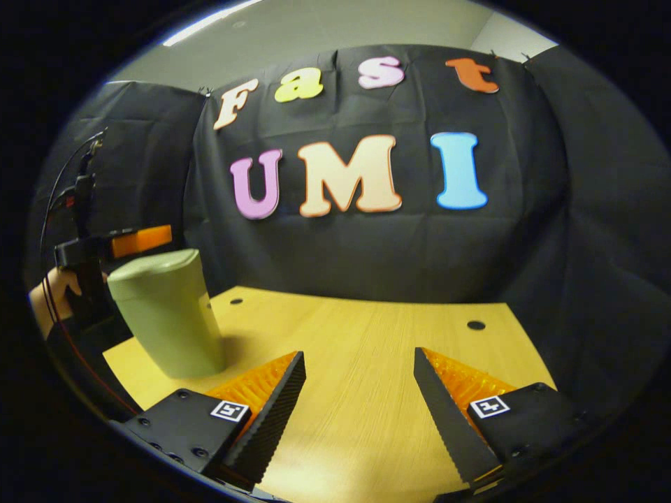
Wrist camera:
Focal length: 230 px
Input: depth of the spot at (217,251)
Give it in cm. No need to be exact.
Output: About 101 cm
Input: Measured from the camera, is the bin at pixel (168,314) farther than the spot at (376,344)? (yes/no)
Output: No
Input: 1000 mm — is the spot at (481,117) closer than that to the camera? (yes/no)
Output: Yes
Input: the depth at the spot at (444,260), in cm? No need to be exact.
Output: About 66 cm
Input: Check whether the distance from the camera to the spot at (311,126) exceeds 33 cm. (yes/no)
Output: Yes
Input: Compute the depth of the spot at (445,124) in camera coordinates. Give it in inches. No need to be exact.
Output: About 23 in
